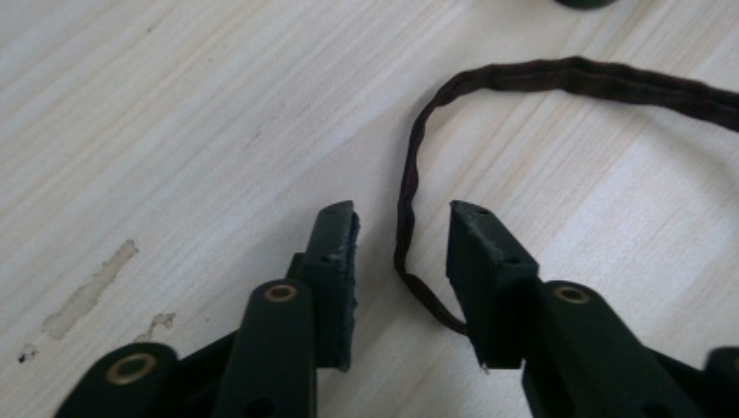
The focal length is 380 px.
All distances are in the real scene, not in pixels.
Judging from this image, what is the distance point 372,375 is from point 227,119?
0.099 metres

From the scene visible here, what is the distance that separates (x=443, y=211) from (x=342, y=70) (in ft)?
0.200

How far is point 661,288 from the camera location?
0.121m

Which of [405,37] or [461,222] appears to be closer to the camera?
[461,222]

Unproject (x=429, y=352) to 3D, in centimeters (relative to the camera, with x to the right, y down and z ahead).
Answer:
(1.9, 4.5, 11.9)

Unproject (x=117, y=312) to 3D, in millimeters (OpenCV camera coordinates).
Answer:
(-82, 34, 122)

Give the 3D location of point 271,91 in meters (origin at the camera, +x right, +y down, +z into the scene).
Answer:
(-0.035, -0.042, 0.133)

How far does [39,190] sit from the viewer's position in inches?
5.07

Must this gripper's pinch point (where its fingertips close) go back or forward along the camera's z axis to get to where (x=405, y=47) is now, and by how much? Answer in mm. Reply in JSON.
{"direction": "forward", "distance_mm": 21}

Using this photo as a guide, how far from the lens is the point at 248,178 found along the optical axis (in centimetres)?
12.8

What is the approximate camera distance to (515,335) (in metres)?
0.075

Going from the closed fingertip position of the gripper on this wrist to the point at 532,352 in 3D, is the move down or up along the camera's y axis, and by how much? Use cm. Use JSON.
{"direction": "down", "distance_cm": 1.9}

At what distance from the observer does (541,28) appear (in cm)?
13.5

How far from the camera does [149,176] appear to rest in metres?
0.129

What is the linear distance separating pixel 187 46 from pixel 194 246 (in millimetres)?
73

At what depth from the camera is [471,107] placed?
0.430 ft

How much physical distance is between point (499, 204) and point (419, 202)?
27mm

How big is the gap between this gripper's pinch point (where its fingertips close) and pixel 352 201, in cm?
2.3

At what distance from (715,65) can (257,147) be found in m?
0.163

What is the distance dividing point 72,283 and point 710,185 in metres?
0.215

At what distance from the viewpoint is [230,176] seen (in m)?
0.129

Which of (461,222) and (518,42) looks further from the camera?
(518,42)

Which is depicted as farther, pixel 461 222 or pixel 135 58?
pixel 135 58

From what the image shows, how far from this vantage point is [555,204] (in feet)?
0.412

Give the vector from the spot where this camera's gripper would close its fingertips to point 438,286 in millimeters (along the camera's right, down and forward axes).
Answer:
(13, 18, 9)
